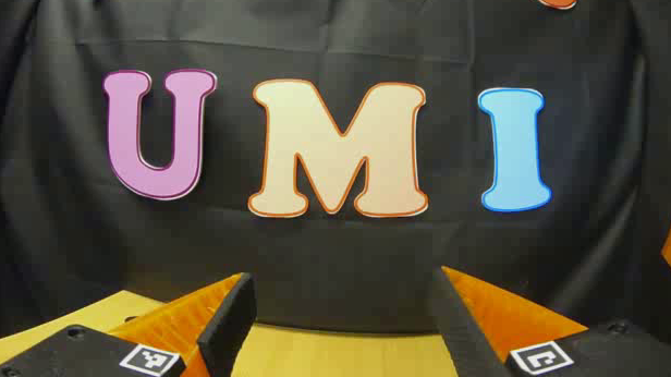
What depth does the camera see the spot at pixel (423, 235) at in inches? Answer: 26.5 in.
If you measured straight from the spot at pixel (423, 235) to the spot at pixel (81, 246) with a ruler, what would you get in inches? Answer: 31.5 in.
What's the distance from my viewpoint to the spot at pixel (544, 158) in inches? Answer: 25.2 in.
